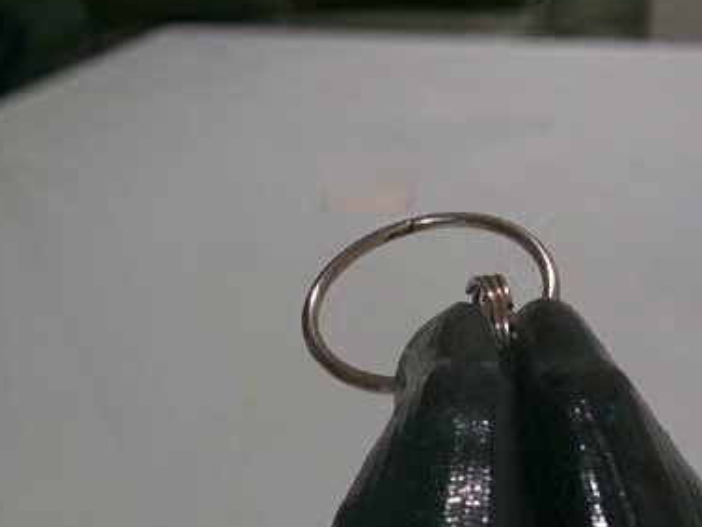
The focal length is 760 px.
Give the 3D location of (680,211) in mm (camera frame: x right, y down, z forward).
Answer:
(171, -28, 380)

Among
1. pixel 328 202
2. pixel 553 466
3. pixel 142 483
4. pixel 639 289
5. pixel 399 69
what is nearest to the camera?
pixel 553 466

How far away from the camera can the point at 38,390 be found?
0.994 ft

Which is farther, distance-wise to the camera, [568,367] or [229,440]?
[229,440]

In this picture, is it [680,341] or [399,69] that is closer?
[680,341]

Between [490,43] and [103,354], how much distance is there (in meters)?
0.712

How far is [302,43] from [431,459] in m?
0.913

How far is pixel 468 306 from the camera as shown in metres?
0.103

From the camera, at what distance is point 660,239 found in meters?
0.356

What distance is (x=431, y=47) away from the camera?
90.6cm

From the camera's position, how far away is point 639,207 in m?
0.388

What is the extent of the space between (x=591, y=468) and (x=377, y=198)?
36.6 centimetres

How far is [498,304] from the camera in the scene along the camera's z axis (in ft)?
0.337

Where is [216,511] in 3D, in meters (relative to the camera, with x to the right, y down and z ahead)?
(-0.041, 0.075, 0.234)

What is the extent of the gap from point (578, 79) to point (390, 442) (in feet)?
2.569

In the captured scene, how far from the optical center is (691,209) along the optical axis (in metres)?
0.381

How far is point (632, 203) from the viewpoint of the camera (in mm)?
393

